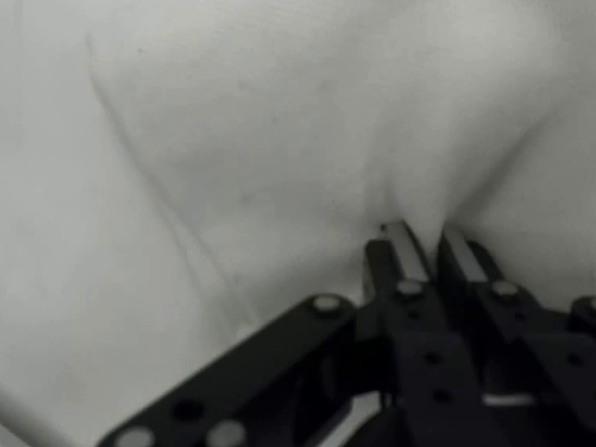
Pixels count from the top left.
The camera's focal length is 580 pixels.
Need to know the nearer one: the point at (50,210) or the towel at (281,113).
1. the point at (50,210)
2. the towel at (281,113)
2. the towel at (281,113)
